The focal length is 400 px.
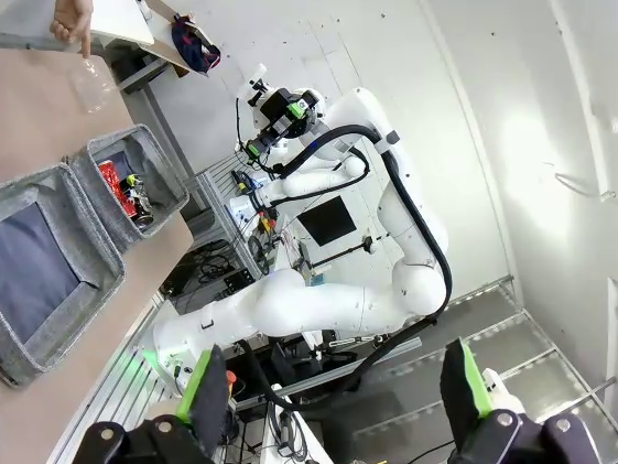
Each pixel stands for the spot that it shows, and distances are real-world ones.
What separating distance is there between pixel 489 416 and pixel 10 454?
50.0 centimetres

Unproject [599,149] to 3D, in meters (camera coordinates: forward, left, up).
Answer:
(1.925, -1.743, 0.520)

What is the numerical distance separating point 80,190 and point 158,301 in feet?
1.824

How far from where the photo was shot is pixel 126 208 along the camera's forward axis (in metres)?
0.736

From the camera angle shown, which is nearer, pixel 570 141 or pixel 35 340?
pixel 35 340

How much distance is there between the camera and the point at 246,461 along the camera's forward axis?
1008 millimetres

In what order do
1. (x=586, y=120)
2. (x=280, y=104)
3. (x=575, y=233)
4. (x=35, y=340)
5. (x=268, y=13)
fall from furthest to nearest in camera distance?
1. (x=268, y=13)
2. (x=575, y=233)
3. (x=586, y=120)
4. (x=280, y=104)
5. (x=35, y=340)

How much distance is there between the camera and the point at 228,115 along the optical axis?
3.458 metres

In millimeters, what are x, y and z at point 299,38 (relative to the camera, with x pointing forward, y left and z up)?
(3198, 87, 1682)

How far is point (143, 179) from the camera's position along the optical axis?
0.906 metres

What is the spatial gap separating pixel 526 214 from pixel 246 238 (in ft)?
8.058

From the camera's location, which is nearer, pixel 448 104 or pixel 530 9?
pixel 530 9

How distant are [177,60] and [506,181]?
9.266 feet

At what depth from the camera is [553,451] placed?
79 millimetres

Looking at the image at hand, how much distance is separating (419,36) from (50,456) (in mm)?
3692

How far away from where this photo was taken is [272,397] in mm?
1162

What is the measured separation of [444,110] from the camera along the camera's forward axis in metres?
3.387

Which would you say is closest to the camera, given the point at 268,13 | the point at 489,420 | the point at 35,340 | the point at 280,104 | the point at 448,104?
the point at 489,420

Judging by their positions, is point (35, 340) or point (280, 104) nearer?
point (35, 340)

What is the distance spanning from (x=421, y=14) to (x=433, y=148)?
48.76 inches

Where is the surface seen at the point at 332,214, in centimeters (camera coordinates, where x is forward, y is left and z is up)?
(296.1, -17.2, 13.1)

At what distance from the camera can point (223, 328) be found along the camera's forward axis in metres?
0.912

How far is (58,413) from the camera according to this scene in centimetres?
42.5
